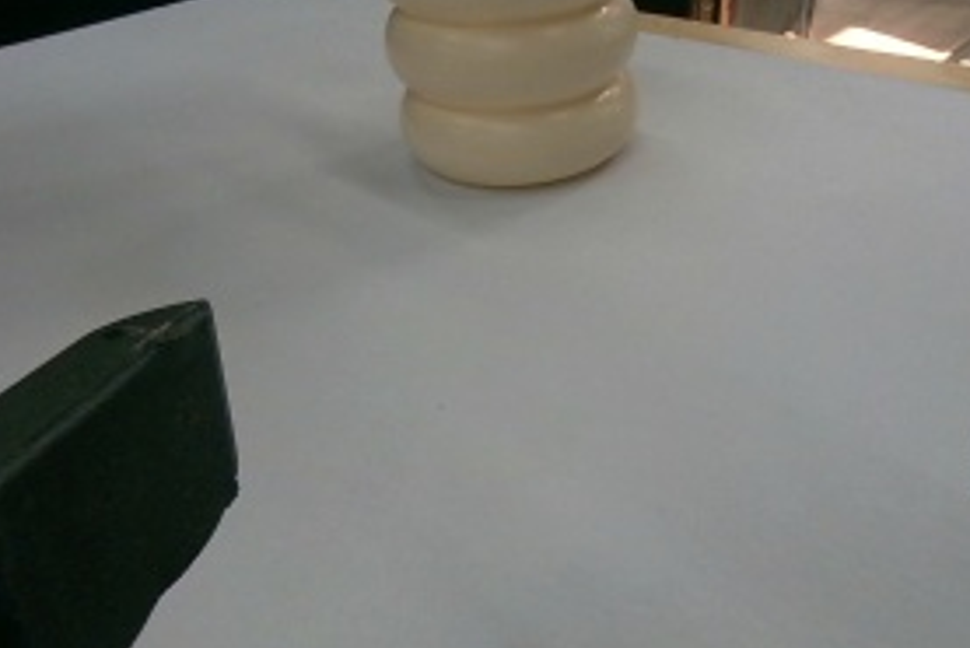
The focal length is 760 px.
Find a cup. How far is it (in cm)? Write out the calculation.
Position in the image: (513, 43)
Edges: (390, 54), (628, 54)
Size in pixels = 628 − 390 = 238 px
True size ≈ 9.2 cm
Depth = focal length × true size / size in pixels = 760 × 9.2 / 238 = 29.4 cm
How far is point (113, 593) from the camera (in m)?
0.068
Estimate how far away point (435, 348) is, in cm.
23.3
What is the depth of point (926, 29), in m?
2.597
